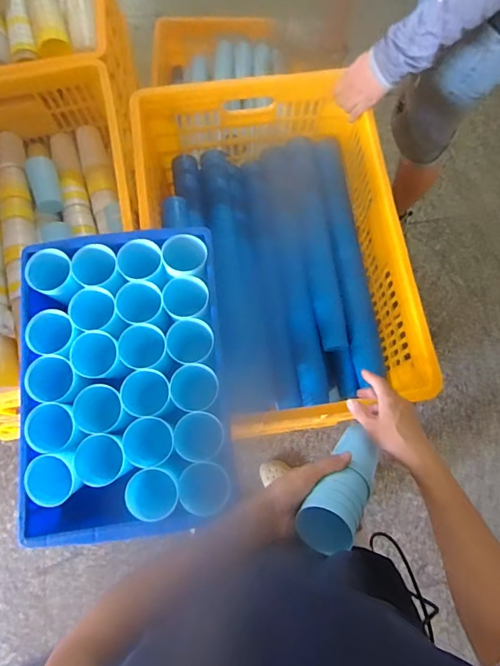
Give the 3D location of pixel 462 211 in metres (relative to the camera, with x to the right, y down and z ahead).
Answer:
(0.774, -0.444, 1.549)

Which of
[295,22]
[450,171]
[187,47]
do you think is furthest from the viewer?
[450,171]

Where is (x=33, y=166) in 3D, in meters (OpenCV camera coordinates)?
(-0.441, -0.340, 0.866)

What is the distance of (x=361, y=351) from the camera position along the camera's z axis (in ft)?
2.824

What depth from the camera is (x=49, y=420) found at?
1.760ft

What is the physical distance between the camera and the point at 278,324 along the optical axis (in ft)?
2.951

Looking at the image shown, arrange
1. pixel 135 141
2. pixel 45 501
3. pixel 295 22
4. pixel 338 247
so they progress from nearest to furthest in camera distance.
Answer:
pixel 45 501 < pixel 135 141 < pixel 338 247 < pixel 295 22

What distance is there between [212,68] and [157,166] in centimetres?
56.0

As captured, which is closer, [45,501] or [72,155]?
[45,501]

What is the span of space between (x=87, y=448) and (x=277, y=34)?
4.247 ft

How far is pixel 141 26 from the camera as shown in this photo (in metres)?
1.785

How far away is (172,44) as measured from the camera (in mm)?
1347

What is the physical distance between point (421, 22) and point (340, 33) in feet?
1.888

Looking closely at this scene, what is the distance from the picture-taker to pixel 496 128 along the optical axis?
5.310 ft

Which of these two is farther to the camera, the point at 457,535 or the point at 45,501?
the point at 45,501

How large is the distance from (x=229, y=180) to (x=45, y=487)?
0.724 m

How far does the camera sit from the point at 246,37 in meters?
1.281

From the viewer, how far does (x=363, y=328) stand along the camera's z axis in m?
0.869

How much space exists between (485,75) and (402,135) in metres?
0.271

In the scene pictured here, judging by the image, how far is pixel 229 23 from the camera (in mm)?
1291

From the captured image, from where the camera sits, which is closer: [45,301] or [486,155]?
[45,301]

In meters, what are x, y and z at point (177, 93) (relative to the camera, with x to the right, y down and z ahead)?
(-0.139, -0.455, 0.808)

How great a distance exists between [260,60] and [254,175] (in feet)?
2.027
